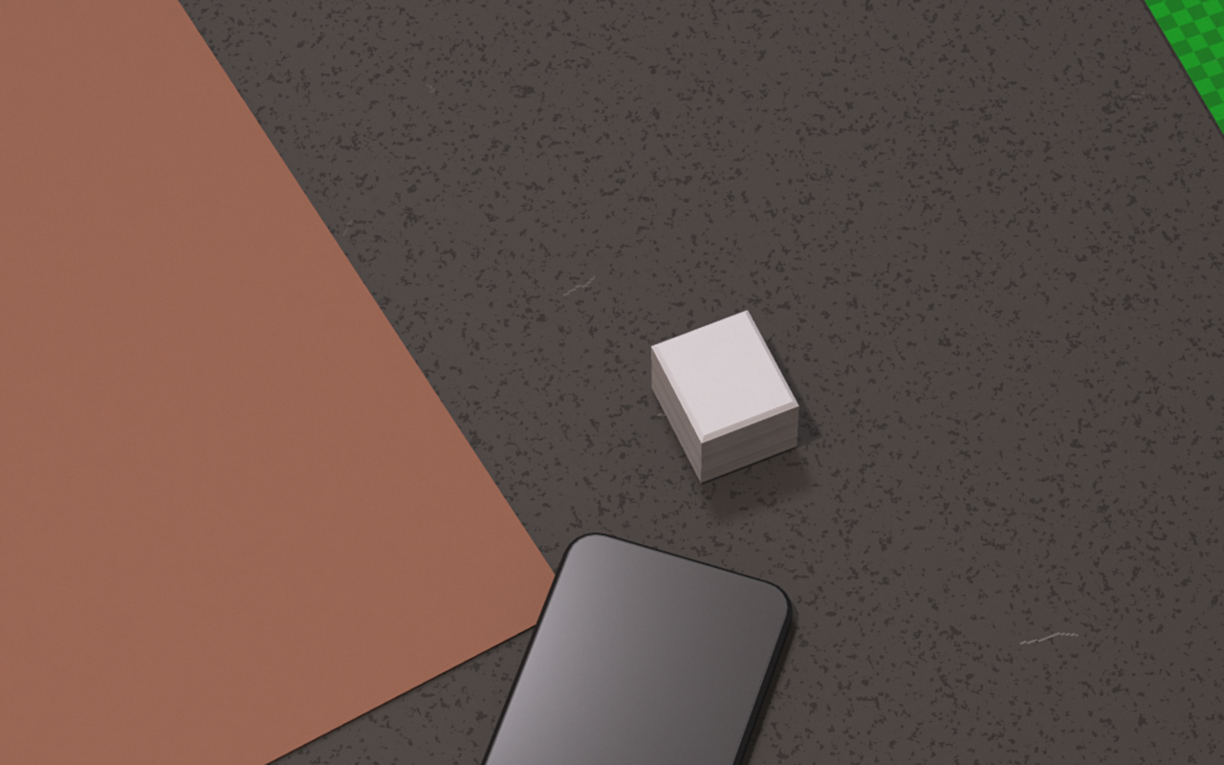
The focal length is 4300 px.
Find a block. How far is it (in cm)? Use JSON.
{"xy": [724, 396], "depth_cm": 126.5}
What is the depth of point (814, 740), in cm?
123.5
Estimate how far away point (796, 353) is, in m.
1.303
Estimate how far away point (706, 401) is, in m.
1.264
